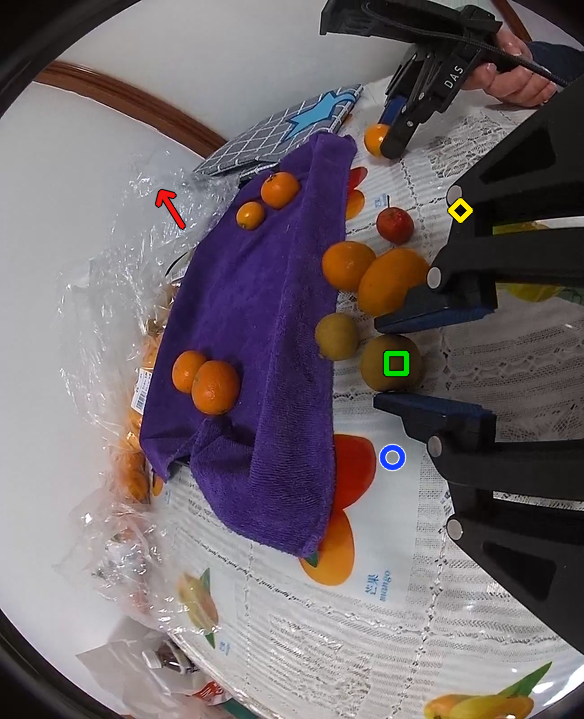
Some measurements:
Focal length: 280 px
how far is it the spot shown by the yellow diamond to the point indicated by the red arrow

Looks like 38.6cm.

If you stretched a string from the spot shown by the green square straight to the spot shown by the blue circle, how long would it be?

Approximately 4.3cm.

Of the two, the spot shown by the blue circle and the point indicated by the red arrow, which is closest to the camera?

That would be the spot shown by the blue circle.

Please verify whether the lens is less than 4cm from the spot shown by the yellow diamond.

no

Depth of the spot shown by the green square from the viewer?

That's 11.2cm.

